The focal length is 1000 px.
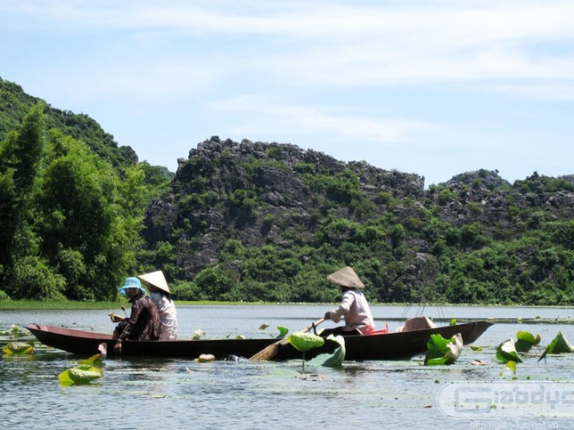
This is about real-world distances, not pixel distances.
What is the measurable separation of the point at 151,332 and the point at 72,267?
3542 cm

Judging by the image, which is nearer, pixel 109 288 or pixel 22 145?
pixel 22 145

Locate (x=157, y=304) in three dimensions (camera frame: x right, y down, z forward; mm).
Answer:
(-2231, 1534, 17266)

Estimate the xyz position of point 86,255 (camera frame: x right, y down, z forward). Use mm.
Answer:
(-10732, 2199, 53800)

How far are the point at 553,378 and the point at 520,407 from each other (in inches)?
112

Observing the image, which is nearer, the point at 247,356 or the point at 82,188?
the point at 247,356

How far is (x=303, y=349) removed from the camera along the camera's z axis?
15.8 m

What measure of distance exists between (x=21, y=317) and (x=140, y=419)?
83.4ft

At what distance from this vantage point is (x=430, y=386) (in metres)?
13.5

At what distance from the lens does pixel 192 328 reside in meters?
30.6

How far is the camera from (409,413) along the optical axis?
11.3 meters

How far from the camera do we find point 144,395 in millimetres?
12378

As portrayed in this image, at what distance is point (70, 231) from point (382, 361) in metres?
37.8

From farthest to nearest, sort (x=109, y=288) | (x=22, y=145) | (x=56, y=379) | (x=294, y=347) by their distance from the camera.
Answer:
(x=109, y=288) → (x=22, y=145) → (x=294, y=347) → (x=56, y=379)

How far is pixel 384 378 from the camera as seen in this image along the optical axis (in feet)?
47.9

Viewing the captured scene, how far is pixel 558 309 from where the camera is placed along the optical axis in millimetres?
77087

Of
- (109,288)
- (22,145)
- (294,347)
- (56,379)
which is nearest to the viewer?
(56,379)

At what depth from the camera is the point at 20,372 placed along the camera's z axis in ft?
48.5

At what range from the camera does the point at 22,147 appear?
4673 centimetres

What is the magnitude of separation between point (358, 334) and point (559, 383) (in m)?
4.54

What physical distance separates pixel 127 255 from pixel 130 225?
14.7 ft

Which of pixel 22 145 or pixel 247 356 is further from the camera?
pixel 22 145

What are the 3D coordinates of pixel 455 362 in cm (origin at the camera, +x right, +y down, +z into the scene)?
(282, 247, 1679)
